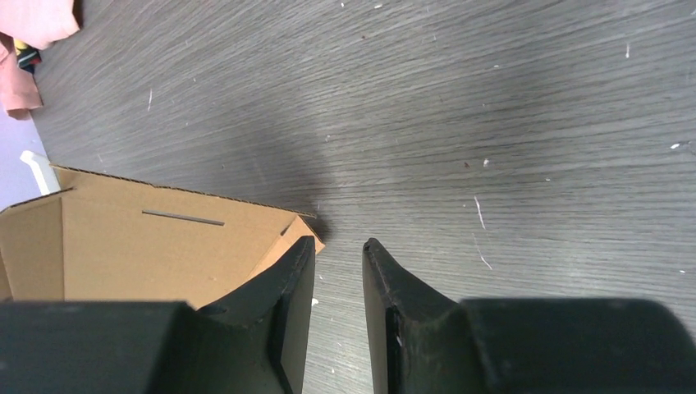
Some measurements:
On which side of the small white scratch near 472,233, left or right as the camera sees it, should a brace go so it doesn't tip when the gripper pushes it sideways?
Right
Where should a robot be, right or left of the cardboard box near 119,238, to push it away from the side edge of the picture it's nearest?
Left
